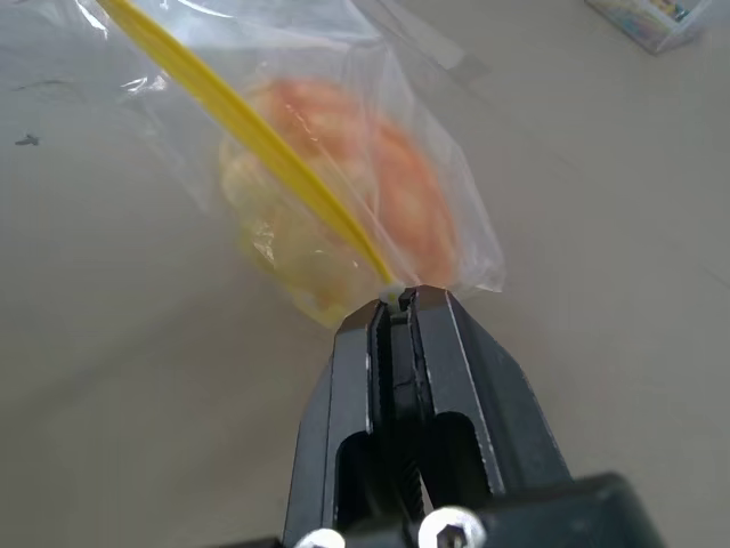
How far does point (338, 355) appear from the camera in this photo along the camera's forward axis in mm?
76

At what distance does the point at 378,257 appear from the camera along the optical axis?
0.102 meters

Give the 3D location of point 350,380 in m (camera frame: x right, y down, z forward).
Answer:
(-0.001, 0.017, 0.070)

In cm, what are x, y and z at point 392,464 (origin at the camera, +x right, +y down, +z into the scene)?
(0.5, 2.8, 6.7)

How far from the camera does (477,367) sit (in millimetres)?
66

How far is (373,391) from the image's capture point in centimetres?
6.9

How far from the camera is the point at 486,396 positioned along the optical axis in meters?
0.062

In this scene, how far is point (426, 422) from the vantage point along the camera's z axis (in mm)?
64

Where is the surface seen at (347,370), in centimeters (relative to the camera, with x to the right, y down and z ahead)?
(-0.2, 1.5, 7.2)

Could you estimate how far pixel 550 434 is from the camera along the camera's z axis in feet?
0.193

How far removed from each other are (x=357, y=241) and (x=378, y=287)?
0.011 meters

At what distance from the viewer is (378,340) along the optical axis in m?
0.077

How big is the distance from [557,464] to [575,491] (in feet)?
0.035

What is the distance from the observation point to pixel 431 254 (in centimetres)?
12.6
